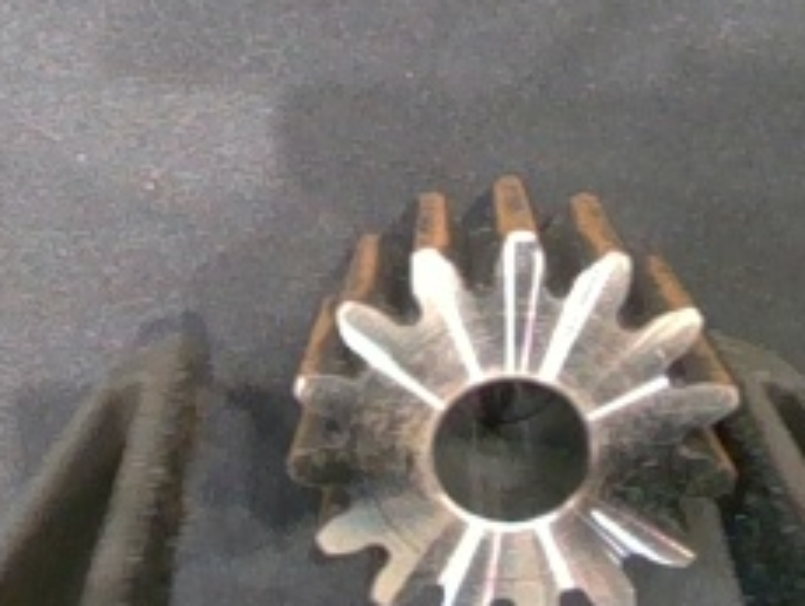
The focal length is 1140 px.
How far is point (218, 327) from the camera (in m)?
0.131
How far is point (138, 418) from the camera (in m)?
0.106
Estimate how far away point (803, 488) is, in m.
0.094
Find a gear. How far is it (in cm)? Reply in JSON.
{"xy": [505, 439], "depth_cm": 11.1}
